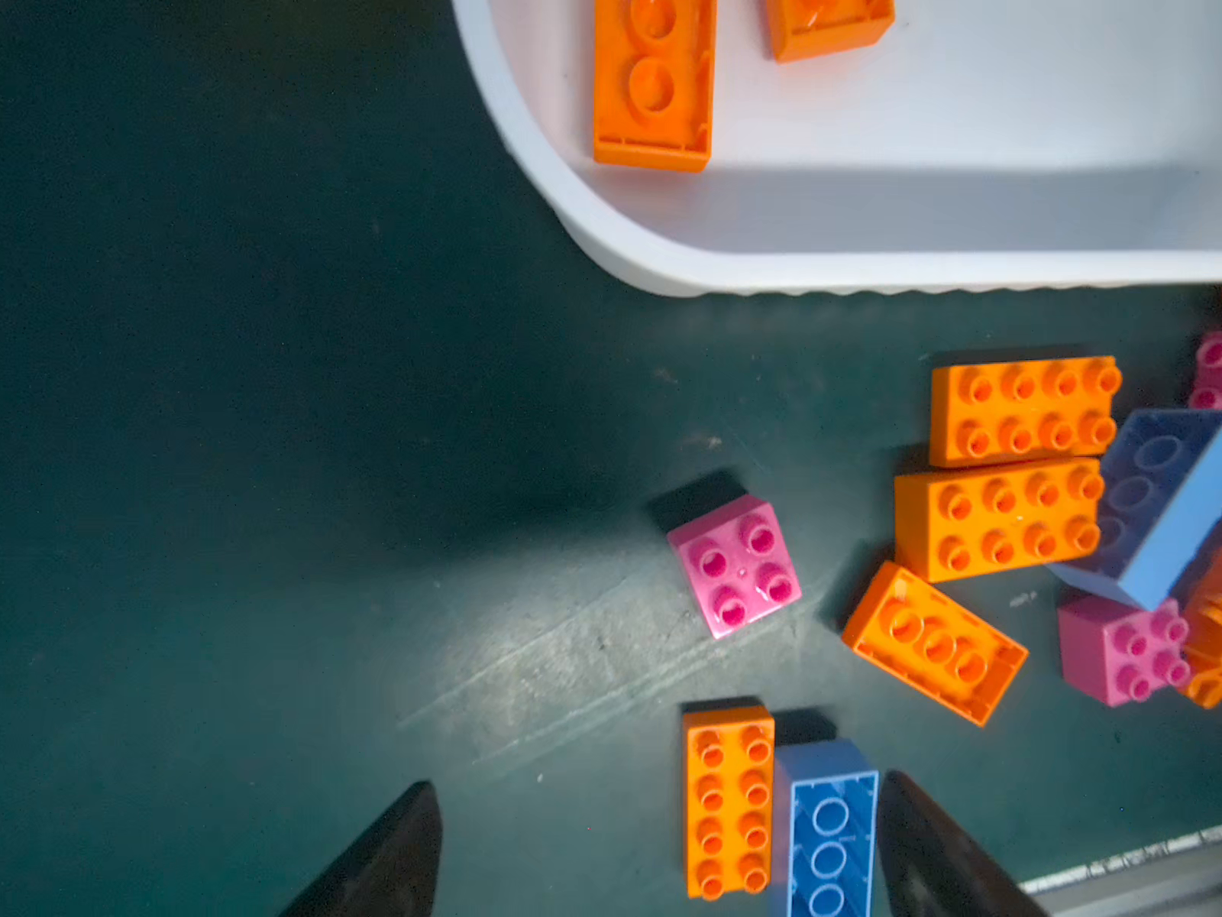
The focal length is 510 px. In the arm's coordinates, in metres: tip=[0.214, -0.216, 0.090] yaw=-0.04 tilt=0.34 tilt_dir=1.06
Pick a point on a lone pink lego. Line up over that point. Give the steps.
Lone pink lego: at (735, 567)
Spot straight below the gripper: (612, 617)
Gap right in the picture ~ 0.036 m
Gap up in the picture ~ 0.020 m
Picture right, in the arm's axes = (cos(yaw), sin(yaw)) = (cos(-0.04), sin(-0.04)) = (0.999, -0.040)
Picture up, in the arm's axes = (-sin(yaw), cos(yaw)) = (0.040, 0.999)
Move = gap right * picture right + gap up * picture up = 0.036 * (0.999, -0.040) + 0.020 * (0.040, 0.999) = (0.037, 0.019) m
New position = tip + move = (0.214, -0.216) + (0.037, 0.019) = (0.251, -0.197) m
Distance to move = sqrt(0.037**2 + 0.019**2) = 0.042 m
Lined up before moving (within 0.02 m)? 0.042 >= 0.02, so no
